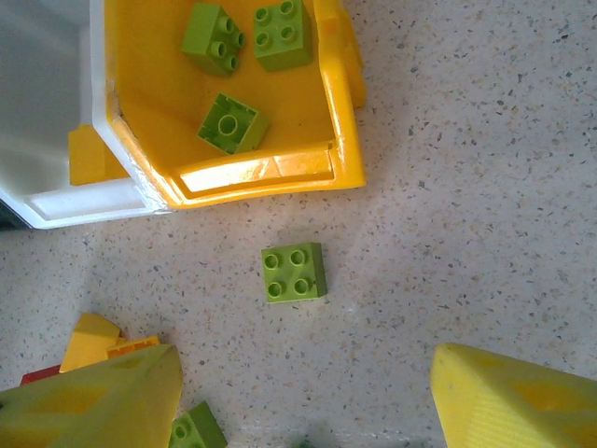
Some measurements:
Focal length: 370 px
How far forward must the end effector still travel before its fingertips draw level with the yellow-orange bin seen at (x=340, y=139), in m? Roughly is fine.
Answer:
0.10 m
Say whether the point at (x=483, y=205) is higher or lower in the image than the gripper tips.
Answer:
higher
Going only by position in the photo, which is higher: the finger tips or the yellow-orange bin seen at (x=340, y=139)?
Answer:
the yellow-orange bin seen at (x=340, y=139)
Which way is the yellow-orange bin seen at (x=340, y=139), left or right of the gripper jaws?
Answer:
right
